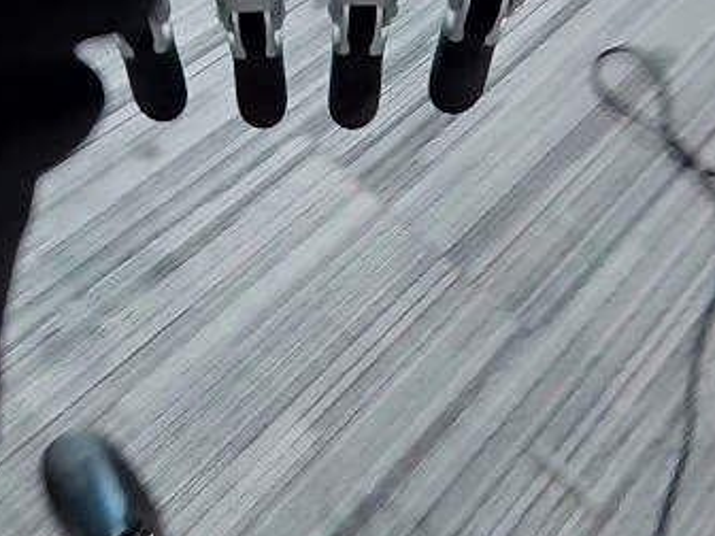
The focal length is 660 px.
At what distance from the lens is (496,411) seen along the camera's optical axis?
623 millimetres

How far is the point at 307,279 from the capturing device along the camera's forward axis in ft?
2.138

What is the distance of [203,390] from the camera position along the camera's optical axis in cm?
59.4

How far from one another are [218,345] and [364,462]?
170mm

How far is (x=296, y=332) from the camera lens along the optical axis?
62.8cm

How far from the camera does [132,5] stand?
73mm

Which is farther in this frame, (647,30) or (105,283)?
(647,30)

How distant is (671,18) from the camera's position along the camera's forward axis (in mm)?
863

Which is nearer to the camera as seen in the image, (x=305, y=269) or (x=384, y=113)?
(x=305, y=269)

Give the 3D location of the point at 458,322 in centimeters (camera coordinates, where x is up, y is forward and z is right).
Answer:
(-5.3, 65.4, 9.9)

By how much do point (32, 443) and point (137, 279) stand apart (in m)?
0.166

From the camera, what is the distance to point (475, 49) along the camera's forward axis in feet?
0.485

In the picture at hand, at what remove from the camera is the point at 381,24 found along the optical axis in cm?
16.1

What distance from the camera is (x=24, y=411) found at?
0.566 meters

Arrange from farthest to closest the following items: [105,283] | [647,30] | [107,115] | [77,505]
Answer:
[647,30]
[107,115]
[105,283]
[77,505]

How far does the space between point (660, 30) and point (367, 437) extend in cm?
64.1

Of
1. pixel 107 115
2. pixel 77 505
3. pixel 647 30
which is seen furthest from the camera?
pixel 647 30

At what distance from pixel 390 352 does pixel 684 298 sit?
1.047 ft

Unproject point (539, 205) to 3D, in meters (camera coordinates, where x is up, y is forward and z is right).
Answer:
(0.068, 0.724, 0.197)

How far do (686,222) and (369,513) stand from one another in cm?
46.8

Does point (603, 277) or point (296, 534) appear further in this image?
point (603, 277)

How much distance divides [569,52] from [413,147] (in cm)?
25.2

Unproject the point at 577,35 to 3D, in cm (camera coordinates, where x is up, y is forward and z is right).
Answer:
(29.0, 83.1, 27.3)
